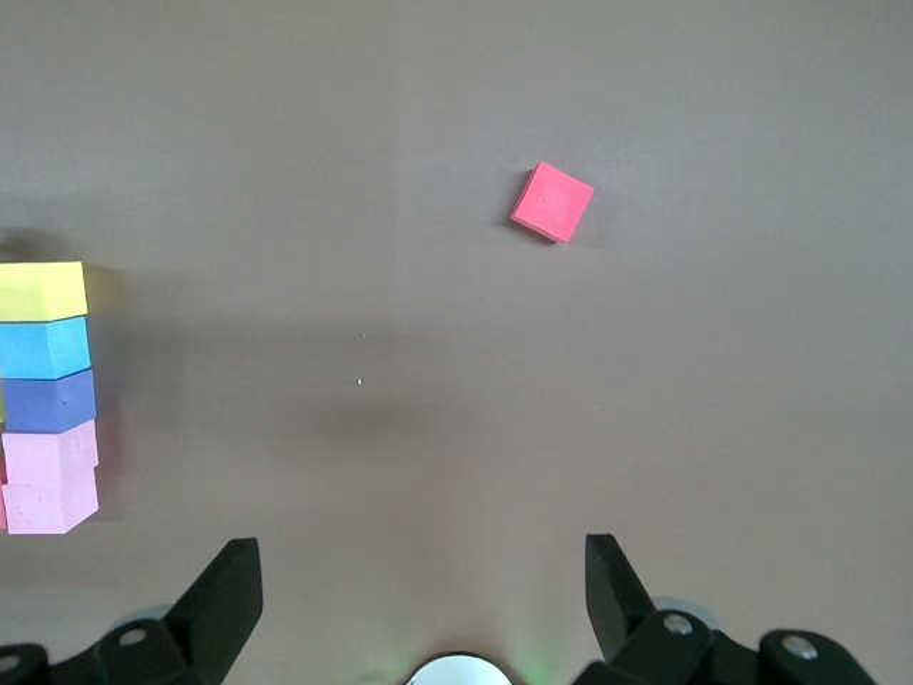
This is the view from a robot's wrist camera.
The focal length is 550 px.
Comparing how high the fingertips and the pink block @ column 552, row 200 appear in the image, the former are lower.
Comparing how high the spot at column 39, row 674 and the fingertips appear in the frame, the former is lower.
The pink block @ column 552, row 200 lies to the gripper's right.
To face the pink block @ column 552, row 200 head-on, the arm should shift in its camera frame up.
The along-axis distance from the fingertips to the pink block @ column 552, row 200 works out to 40.7 cm.
